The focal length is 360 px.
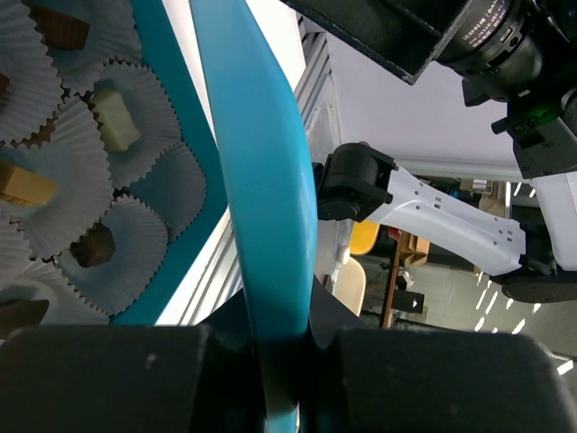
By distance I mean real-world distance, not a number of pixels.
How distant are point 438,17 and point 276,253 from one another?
158 millimetres

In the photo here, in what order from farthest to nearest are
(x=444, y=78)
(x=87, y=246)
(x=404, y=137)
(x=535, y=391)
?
(x=404, y=137) > (x=444, y=78) > (x=87, y=246) > (x=535, y=391)

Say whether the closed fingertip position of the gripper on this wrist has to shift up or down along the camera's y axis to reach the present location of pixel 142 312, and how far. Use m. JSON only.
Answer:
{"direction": "down", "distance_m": 0.042}

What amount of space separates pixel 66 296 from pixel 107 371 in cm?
19.2

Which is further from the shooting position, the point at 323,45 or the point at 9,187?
the point at 323,45

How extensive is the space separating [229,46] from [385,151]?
77.3cm

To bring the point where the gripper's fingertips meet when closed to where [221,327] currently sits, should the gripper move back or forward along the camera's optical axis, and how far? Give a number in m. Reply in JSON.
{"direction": "back", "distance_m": 0.073}

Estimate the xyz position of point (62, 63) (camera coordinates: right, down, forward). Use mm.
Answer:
(-117, -80, 181)

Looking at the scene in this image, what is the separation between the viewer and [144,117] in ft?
0.780

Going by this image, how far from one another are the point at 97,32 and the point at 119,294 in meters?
0.156

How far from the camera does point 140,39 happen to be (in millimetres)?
203

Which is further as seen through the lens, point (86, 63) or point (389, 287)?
point (389, 287)

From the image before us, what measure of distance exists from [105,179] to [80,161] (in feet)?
0.053

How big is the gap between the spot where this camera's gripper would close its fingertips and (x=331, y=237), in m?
0.697

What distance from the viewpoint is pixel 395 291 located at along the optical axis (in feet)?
9.877

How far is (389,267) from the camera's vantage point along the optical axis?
3331 millimetres

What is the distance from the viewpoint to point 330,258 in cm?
85.3

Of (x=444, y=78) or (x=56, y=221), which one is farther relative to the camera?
(x=444, y=78)

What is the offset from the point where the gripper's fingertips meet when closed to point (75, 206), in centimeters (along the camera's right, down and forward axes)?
(-11.5, -2.5, 4.5)

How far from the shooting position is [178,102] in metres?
0.231

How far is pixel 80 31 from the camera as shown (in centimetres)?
18.5

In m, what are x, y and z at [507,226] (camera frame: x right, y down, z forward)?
(0.274, 0.011, 0.441)

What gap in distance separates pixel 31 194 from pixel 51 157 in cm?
2.1

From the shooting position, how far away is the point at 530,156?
270mm

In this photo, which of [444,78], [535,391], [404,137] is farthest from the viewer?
[404,137]

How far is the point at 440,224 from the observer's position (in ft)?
1.368

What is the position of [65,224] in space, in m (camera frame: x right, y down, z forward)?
(-0.121, 0.003, 0.190)
